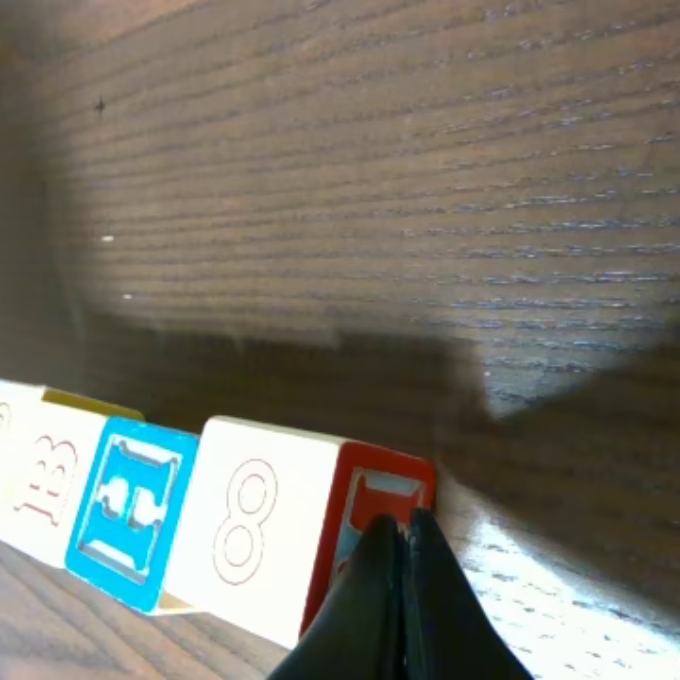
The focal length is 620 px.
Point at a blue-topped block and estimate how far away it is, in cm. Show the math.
Position in the image: (125, 522)
Opposite edges: (109, 594), (151, 425)
Span in the image = √((151 - 109)² + (594 - 425)²) = 174 px
True span ≈ 3.0 cm
Depth = focal length · true span / span in the image = 620 · 3.0 / 174 = 10.7 cm
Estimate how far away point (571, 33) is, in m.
0.090
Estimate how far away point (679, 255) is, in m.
0.085
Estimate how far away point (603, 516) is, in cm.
9.4
